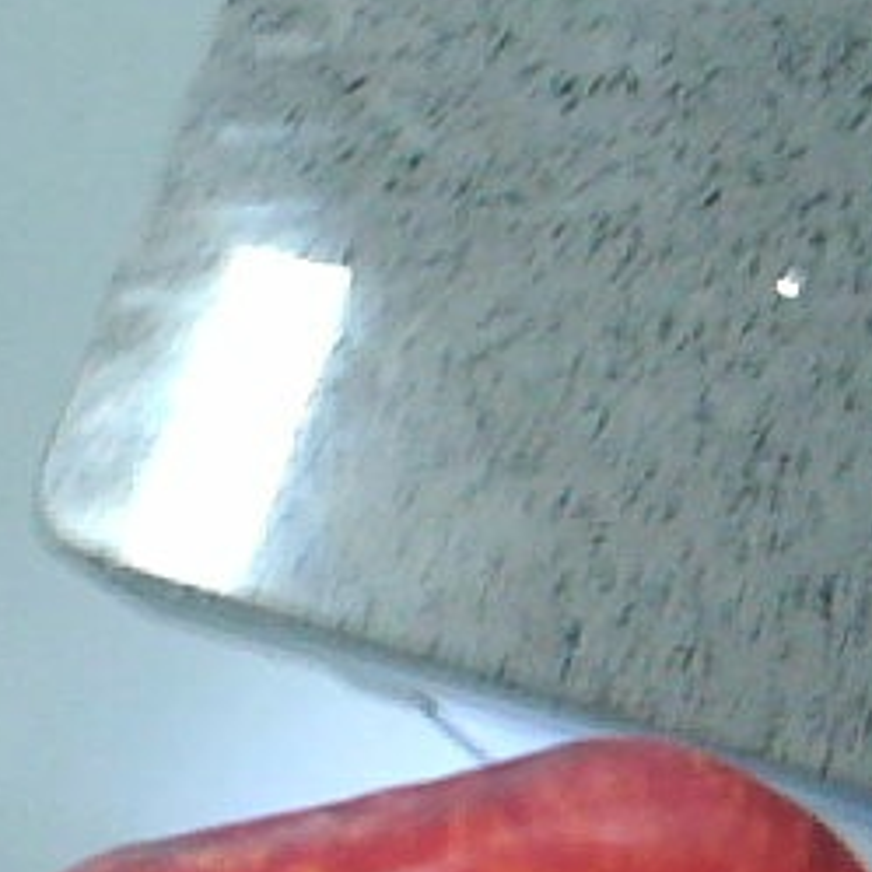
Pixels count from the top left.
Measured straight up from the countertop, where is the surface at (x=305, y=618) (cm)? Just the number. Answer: 0.0
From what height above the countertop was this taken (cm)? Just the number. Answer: 23.5
